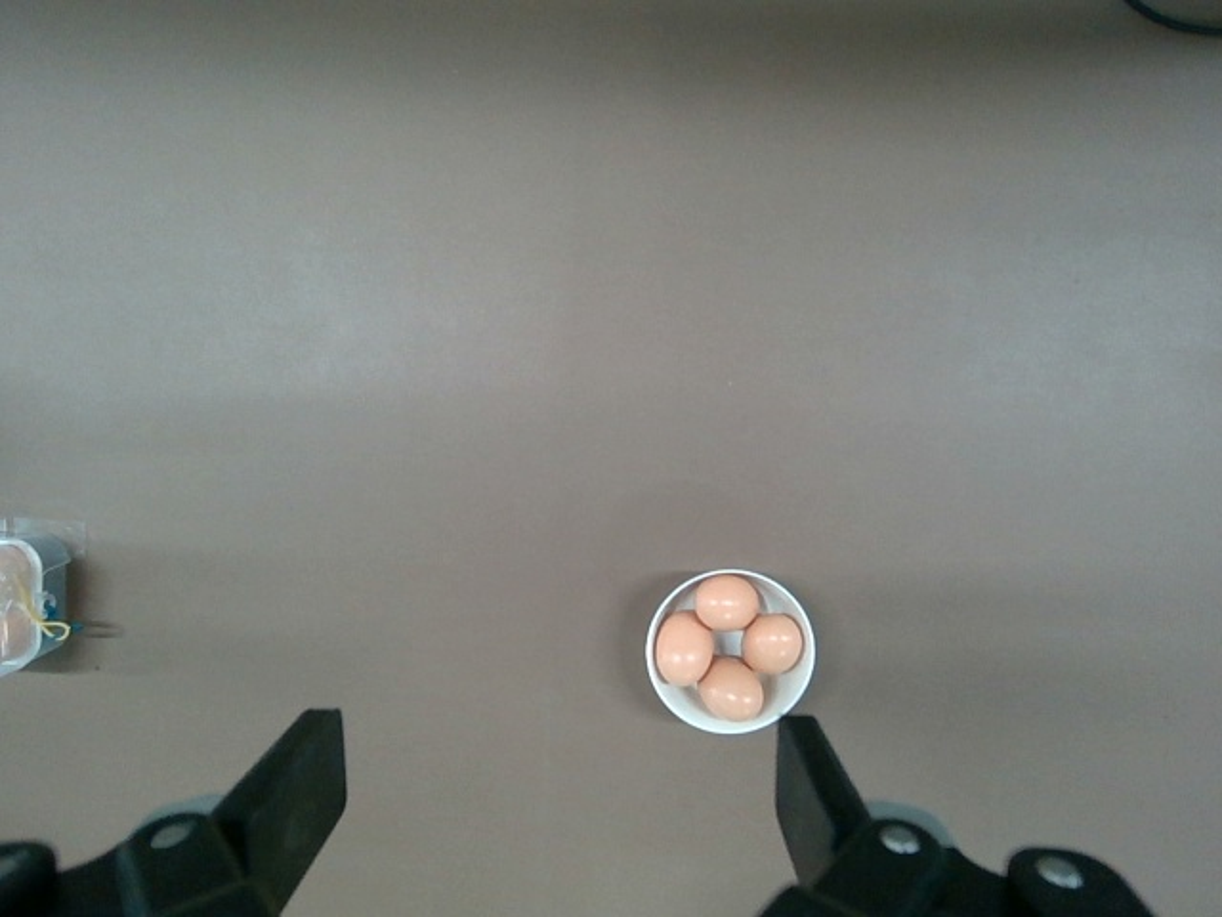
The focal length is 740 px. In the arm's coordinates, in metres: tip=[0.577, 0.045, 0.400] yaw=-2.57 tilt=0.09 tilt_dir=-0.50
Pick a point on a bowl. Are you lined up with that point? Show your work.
Bowl: pixel (783, 688)
Where the gripper would land: (619, 520)
Offset right in the picture ≈ 0.116 m
Offset up in the picture ≈ -0.117 m
Picture right, in the arm's axes = (cos(yaw), sin(yaw)) = (cos(-2.57), sin(-2.57)) = (-0.841, -0.541)
Picture up, in the arm's axes = (-sin(yaw), cos(yaw)) = (0.541, -0.841)
Move = offset right * picture right + offset up * picture up = 0.116 * (-0.841, -0.541) + (-0.117) * (0.541, -0.841) = (-0.161, 0.036) m
New position = tip + move = (0.577, 0.045) + (-0.161, 0.036) = (0.416, 0.081) m
Distance to move = sqrt((-0.161)^2 + 0.036^2) = 0.165 m
Lined up (within 0.02 m)? 0.165 >= 0.02, so no
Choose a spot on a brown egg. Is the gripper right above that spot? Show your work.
Brown egg: pixel (774, 639)
Where the gripper would land: (619, 520)
Offset right in the picture ≈ 0.109 m
Offset up in the picture ≈ -0.078 m
Picture right, in the arm's axes = (cos(yaw), sin(yaw)) = (cos(-2.57), sin(-2.57)) = (-0.841, -0.541)
Picture up, in the arm's axes = (-sin(yaw), cos(yaw)) = (0.541, -0.841)
Move = offset right * picture right + offset up * picture up = 0.109 * (-0.841, -0.541) + (-0.078) * (0.541, -0.841) = (-0.134, 0.007) m
New position = tip + move = (0.577, 0.045) + (-0.134, 0.007) = (0.443, 0.052) m
Distance to move = sqrt((-0.134)^2 + 0.007^2) = 0.134 m
Lined up (within 0.02 m)? 0.134 >= 0.02, so no
